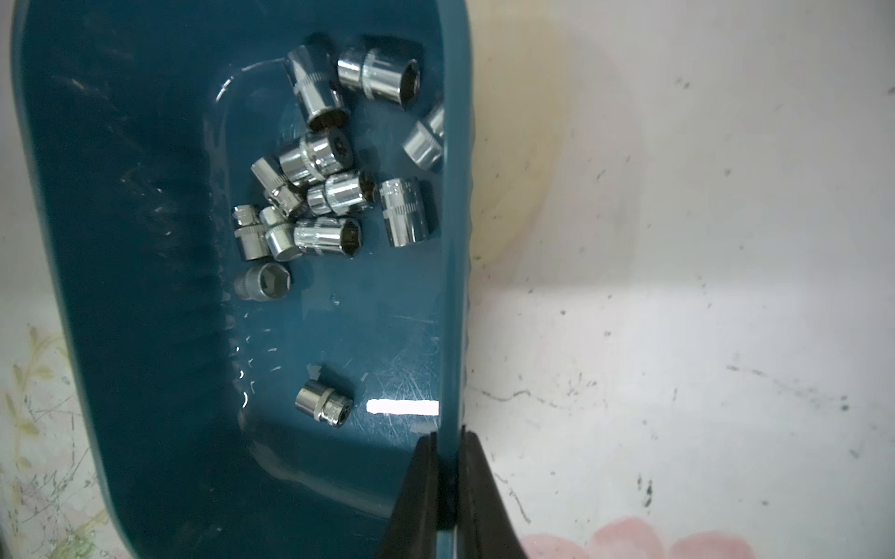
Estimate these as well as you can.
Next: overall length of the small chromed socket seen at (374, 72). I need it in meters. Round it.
Approx. 0.03 meters
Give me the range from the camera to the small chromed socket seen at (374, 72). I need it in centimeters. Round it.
Approx. 12 centimeters
